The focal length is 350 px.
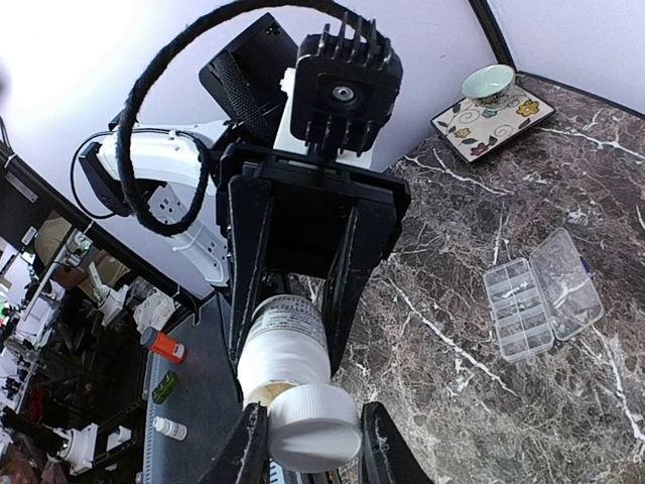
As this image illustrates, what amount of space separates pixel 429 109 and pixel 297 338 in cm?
75.9

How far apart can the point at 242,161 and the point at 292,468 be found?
14.4 centimetres

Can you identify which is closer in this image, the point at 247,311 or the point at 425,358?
the point at 247,311

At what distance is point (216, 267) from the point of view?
53.6 centimetres

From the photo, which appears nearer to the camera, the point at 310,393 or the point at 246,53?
the point at 310,393

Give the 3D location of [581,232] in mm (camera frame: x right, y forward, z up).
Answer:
(359, 366, 14)

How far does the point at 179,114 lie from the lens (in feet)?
2.046

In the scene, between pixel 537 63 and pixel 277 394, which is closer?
pixel 277 394

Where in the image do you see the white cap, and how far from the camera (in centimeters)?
(314, 429), 8.3 centimeters

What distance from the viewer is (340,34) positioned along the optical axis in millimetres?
97

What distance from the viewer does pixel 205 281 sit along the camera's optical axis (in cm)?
86.5

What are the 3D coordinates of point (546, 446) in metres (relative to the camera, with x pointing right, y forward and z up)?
(0.241, 0.256, -0.209)

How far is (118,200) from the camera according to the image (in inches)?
15.36

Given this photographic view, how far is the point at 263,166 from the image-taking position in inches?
6.41

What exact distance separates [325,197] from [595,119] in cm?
58.5

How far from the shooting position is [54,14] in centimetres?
43.6

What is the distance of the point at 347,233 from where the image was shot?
0.153 metres

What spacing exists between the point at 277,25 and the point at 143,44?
1.666ft
